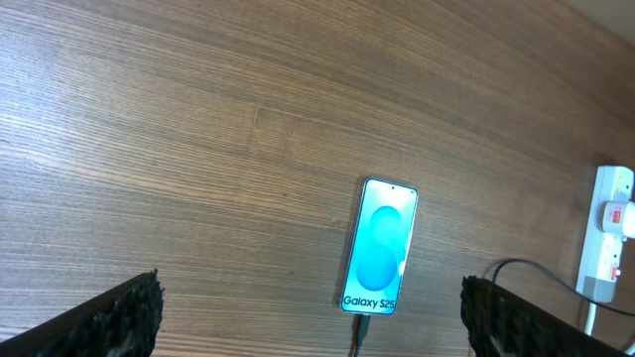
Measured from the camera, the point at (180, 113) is 289mm away.
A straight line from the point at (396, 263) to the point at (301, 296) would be 113mm long.
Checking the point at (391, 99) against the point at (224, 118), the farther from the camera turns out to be the point at (391, 99).
